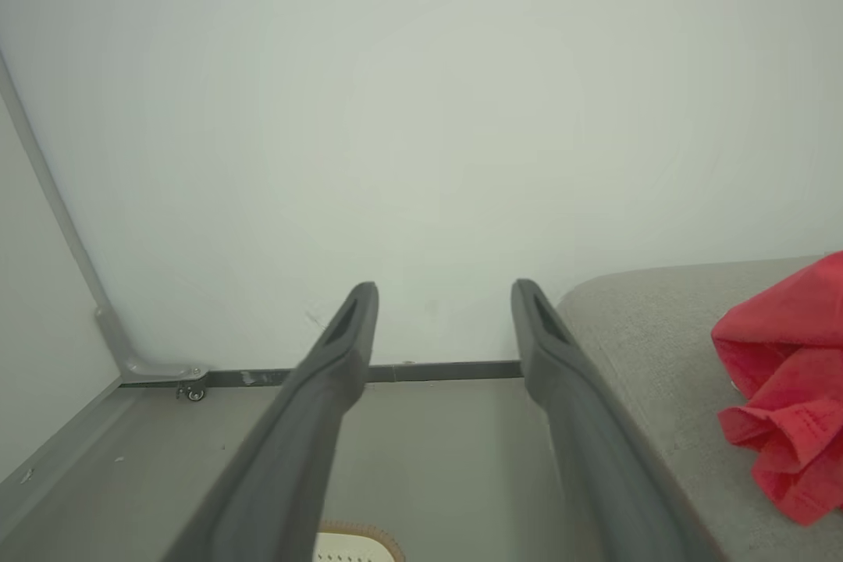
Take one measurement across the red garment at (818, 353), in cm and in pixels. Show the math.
True size ~ 15.5 cm
Endpoints: (818, 261), (818, 518)
Size in the image = 518 - 261 = 257 px
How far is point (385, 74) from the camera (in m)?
0.64
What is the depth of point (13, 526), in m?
0.70
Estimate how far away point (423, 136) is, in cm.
68.0
